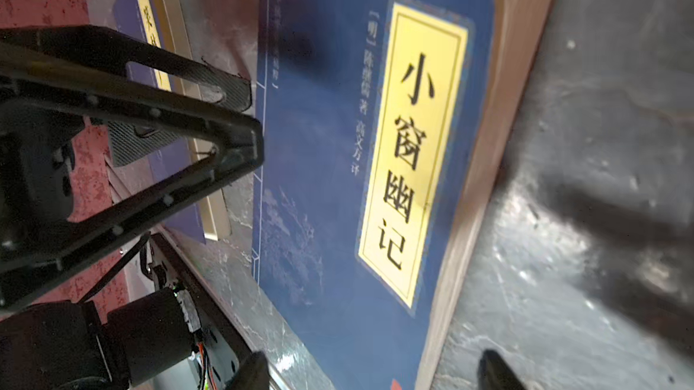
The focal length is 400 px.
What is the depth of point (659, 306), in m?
0.097
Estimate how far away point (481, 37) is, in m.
0.097
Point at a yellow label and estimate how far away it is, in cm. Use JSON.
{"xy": [427, 40], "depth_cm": 11.1}
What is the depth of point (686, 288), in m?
0.092
